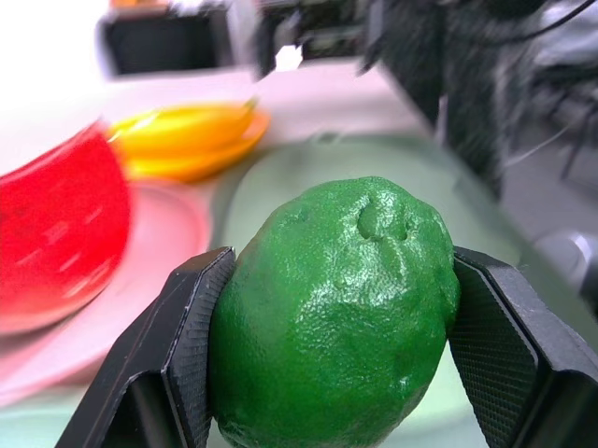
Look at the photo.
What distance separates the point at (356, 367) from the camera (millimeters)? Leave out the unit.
65
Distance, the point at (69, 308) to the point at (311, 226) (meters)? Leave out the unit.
0.190
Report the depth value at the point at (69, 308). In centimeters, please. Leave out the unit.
20.6
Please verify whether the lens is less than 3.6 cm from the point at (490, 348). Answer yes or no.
No.
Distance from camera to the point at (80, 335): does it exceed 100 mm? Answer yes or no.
Yes.
